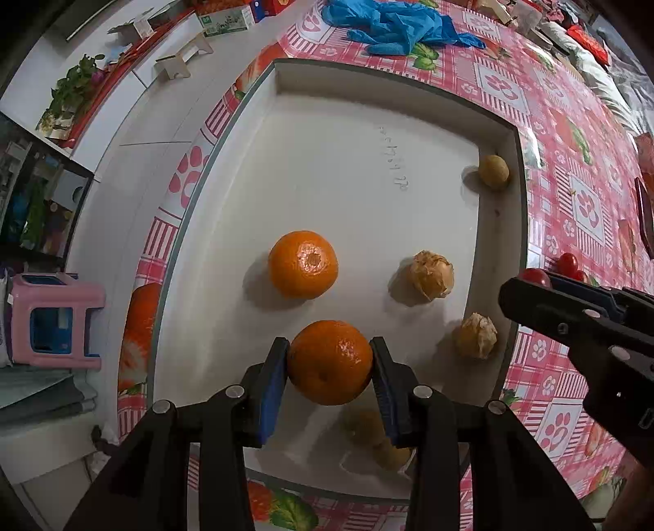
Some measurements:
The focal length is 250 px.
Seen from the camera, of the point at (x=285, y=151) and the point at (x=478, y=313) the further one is the point at (x=285, y=151).
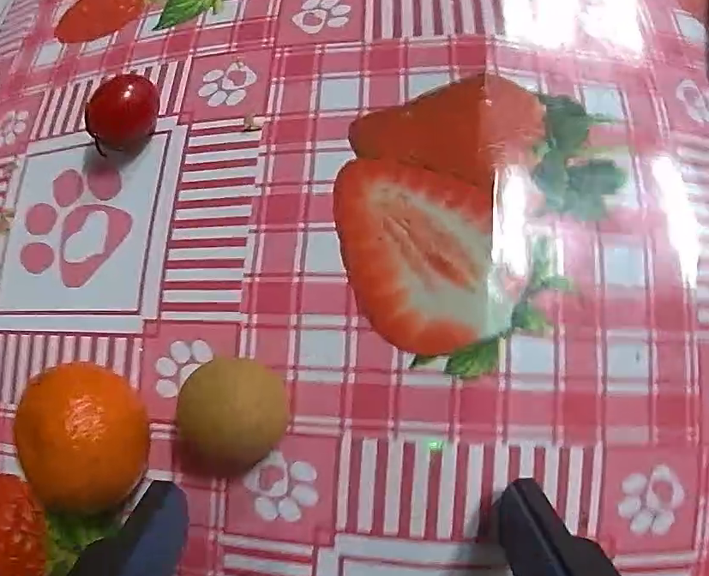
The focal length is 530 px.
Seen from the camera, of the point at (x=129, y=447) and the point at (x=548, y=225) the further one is the point at (x=548, y=225).
